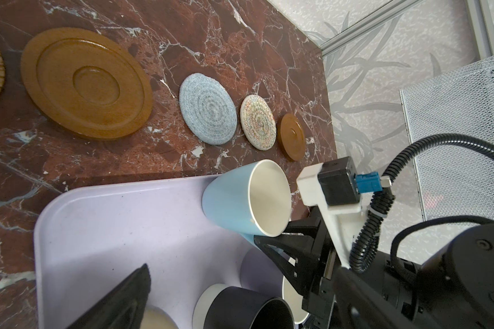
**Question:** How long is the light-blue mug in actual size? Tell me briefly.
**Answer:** Roughly 116 mm at its longest.

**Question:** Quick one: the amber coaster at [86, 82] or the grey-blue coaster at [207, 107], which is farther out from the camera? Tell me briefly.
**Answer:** The grey-blue coaster, it's more distant.

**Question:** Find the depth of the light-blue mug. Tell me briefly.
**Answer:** It's about 201 mm away.

